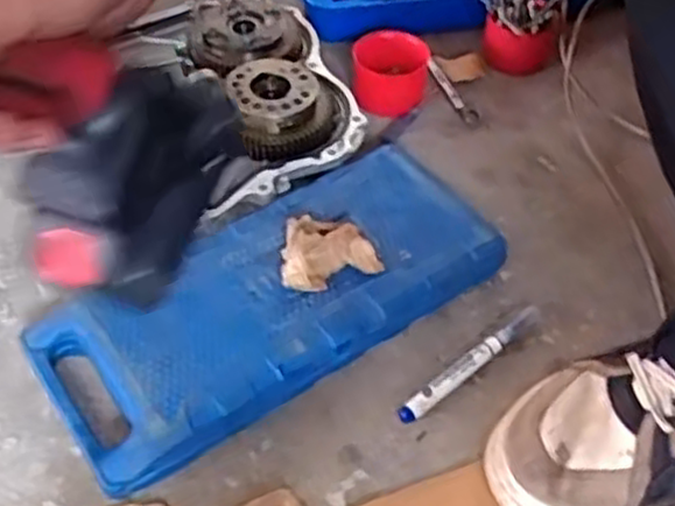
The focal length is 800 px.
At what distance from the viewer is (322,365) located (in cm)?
51.9

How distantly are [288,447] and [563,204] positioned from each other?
30.5 cm

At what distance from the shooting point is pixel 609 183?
66.8 centimetres

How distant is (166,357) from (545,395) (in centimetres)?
23.7

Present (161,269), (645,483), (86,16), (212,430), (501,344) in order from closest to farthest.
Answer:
(86,16) < (161,269) < (645,483) < (212,430) < (501,344)

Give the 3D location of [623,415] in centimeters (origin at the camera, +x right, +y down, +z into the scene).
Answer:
(16.5, 9.4, 45.9)

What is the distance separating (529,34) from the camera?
2.461 feet

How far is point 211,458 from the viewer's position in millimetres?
500

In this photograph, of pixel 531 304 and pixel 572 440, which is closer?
pixel 572 440

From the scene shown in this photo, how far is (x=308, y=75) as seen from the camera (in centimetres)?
65.5

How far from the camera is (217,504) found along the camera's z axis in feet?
1.585

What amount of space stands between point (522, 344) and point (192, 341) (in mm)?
229

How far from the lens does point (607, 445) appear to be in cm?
45.2

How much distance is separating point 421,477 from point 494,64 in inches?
17.34

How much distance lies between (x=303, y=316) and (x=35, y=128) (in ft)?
0.810

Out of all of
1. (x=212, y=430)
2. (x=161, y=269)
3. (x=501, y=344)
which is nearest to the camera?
(x=161, y=269)

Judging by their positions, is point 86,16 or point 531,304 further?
point 531,304

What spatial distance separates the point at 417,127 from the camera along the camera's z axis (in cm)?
72.2

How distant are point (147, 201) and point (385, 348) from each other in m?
0.238

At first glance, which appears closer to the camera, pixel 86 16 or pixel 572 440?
pixel 86 16

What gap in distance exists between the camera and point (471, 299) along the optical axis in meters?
0.587

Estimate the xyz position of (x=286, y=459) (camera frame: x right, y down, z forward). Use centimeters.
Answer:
(-3.2, 13.0, 50.4)

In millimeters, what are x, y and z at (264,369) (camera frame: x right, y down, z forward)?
(-46, 73, 502)
